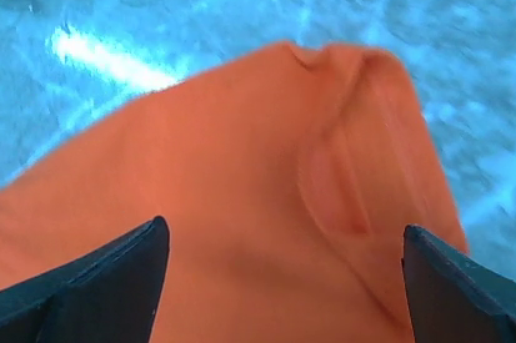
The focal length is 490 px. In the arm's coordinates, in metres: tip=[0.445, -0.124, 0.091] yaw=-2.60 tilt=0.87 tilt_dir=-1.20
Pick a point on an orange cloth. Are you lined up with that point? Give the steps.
Orange cloth: at (286, 164)
Spot straight below the gripper: (260, 211)
Error right in the image ≈ 0.012 m
Error up in the image ≈ 0.021 m
Image right, in the arm's axes = (cos(yaw), sin(yaw)) = (cos(-2.60), sin(-2.60)) = (-0.857, -0.516)
Image up, in the arm's axes = (-sin(yaw), cos(yaw)) = (0.516, -0.857)
Move = error right × image right + error up × image up = 0.012 × (-0.857, -0.516) + 0.021 × (0.516, -0.857) = (0.001, -0.024) m
New position = tip + move = (0.445, -0.124) + (0.001, -0.024) = (0.446, -0.148) m
Distance to move = √(0.001² + (-0.024)²) = 0.024 m
Lined up (within 0.02 m)? 0.024 ≥ 0.02, so no
